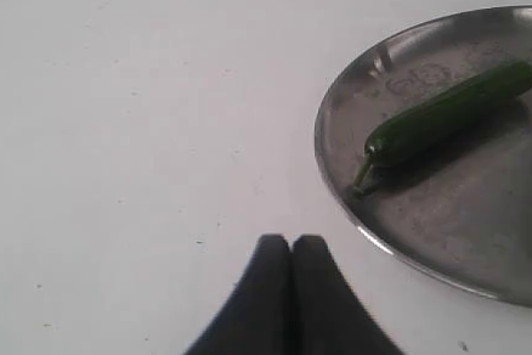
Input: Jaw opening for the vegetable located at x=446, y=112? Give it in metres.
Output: approximately 0.021 metres
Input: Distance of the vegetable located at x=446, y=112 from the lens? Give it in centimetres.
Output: approximately 30.9 centimetres
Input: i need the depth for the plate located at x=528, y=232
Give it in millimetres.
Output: approximately 266 millimetres
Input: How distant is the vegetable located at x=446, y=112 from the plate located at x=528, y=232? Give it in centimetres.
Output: approximately 7.3 centimetres
